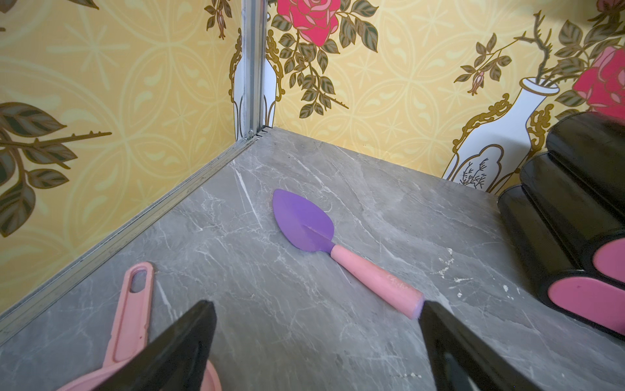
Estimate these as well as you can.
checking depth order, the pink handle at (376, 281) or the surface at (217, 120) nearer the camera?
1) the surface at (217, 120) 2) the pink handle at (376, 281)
2
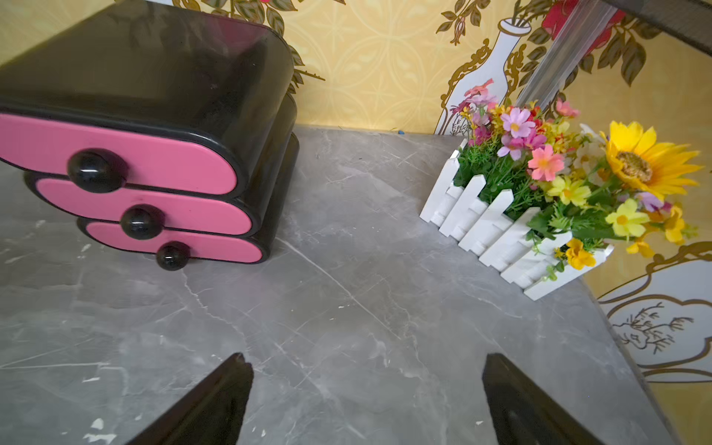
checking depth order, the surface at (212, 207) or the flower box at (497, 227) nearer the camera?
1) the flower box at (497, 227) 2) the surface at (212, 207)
2
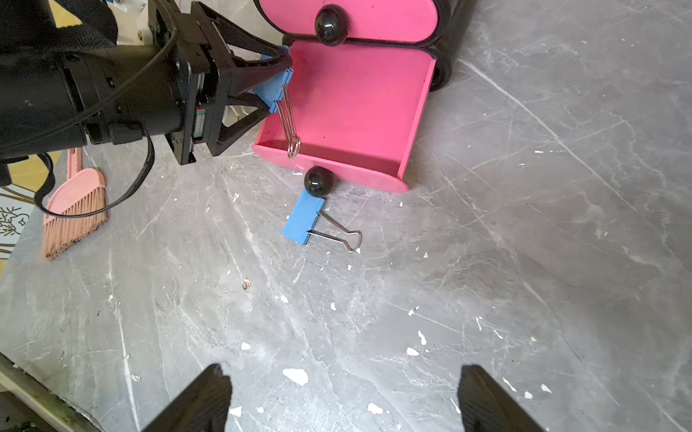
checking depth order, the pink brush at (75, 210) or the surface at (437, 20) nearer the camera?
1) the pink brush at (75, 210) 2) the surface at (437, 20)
2
